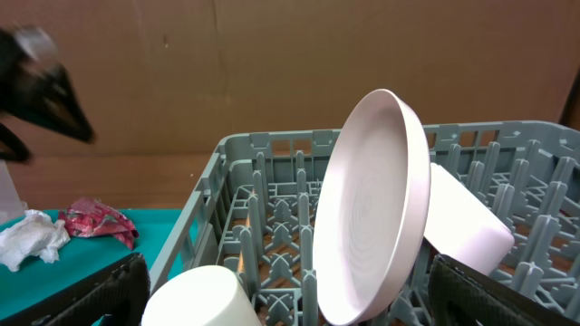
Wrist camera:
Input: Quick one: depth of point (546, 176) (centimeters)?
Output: About 41.1 cm
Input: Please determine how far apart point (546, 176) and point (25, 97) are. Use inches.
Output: About 24.2 in
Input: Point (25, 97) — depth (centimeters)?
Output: About 24.4 cm
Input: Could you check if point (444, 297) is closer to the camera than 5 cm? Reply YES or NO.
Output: NO
